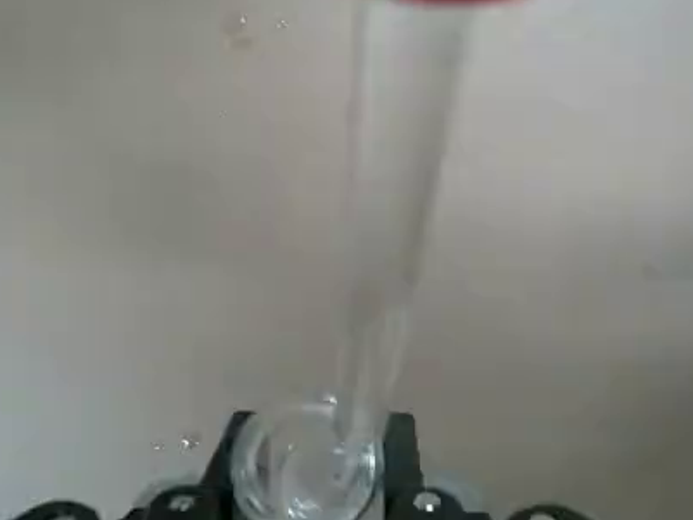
How far back from the lens is the spot at (533,334)?
30.0 cm.
Estimate the distance from the camera to the spot at (31,211).
31.6 cm.
quick q: the spot at (291,482) under 20 cm from the cam?
Yep.
depth from camera for the spot at (201,384)
30.3 cm.
